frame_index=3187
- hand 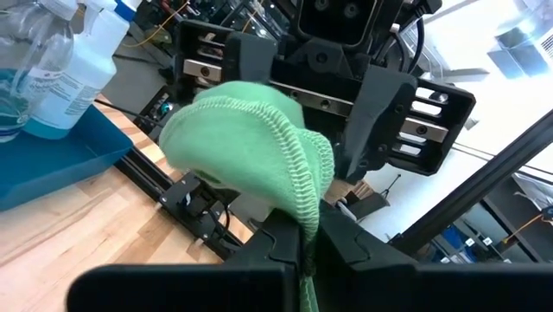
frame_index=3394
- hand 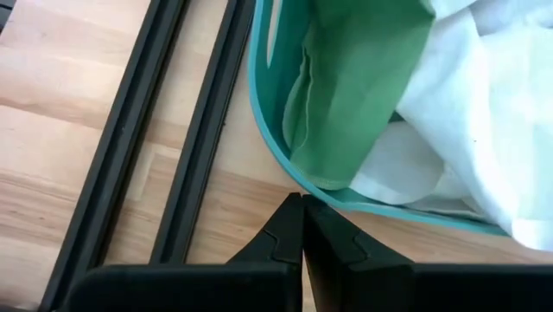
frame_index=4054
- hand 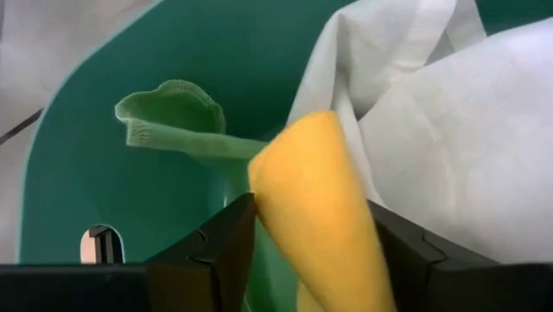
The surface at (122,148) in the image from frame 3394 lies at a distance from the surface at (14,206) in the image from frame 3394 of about 8 cm.
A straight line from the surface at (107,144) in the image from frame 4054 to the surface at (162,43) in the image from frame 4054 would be 6 cm long.
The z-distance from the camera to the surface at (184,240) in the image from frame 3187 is 55 cm.
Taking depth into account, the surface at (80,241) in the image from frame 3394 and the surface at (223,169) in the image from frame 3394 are 11 cm apart.
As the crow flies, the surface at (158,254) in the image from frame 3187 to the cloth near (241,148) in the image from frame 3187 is 45 cm.
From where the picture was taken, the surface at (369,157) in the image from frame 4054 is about 12 cm away.
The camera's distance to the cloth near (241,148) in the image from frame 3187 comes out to 9 cm.
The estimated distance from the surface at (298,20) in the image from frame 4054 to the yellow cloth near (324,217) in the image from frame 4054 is 10 cm.
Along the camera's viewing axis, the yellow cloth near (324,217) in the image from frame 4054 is 8 cm out.
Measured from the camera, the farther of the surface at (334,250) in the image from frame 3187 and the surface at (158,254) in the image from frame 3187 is the surface at (158,254) in the image from frame 3187.
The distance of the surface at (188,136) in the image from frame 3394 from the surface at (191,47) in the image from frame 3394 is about 8 cm.
